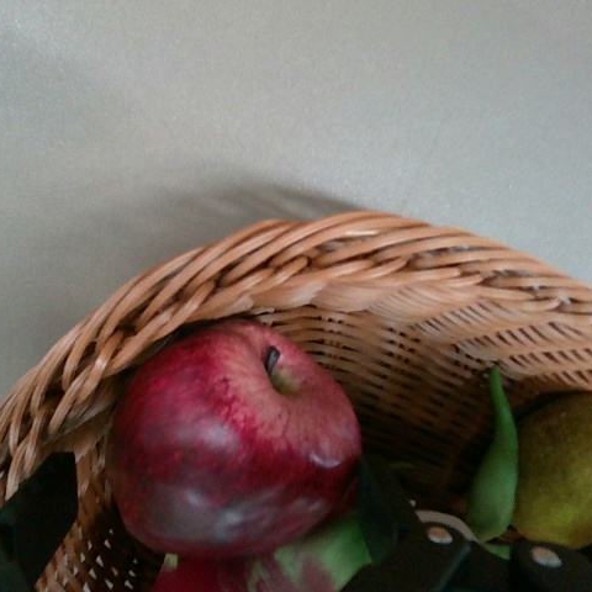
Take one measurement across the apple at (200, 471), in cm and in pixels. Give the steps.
Actual size ≈ 7.9 cm
Edge pixels: (127, 530), (327, 371)
Size in the image = √((327 − 127)² + (530 − 371)²) = 256 px
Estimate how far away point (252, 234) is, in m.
0.126
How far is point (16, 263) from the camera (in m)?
0.182
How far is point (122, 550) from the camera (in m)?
0.205
